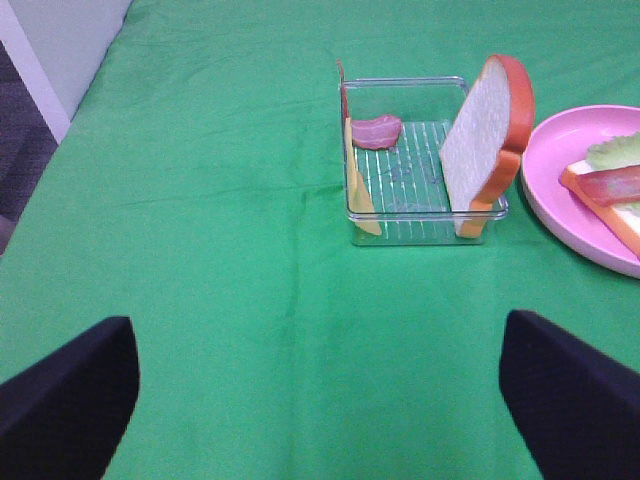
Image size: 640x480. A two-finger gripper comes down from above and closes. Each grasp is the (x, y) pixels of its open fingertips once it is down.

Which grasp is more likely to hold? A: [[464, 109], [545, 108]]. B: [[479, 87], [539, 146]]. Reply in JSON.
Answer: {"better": "A", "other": "slips"}

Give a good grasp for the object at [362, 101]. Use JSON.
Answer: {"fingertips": [[331, 151], [360, 157]]}

